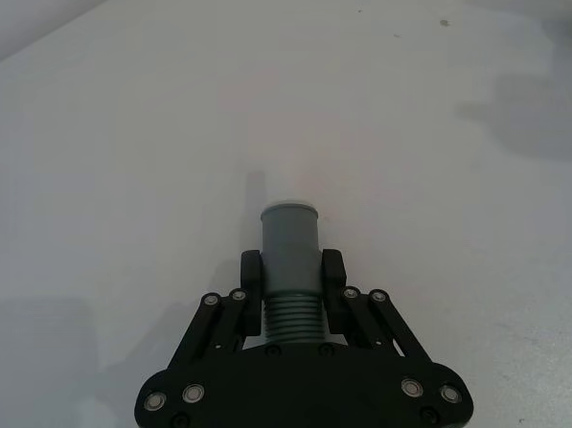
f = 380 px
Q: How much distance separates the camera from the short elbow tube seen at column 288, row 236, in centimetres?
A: 16.6 centimetres, roughly.
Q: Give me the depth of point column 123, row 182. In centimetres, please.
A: Looks like 19.5 centimetres.
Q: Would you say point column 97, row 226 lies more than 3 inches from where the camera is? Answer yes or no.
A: Yes
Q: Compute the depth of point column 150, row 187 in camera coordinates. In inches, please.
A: Approximately 7.6 inches.
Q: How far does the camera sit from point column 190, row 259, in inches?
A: Its depth is about 7.1 inches.
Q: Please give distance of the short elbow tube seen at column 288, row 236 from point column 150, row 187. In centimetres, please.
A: About 8.0 centimetres, straight-line.
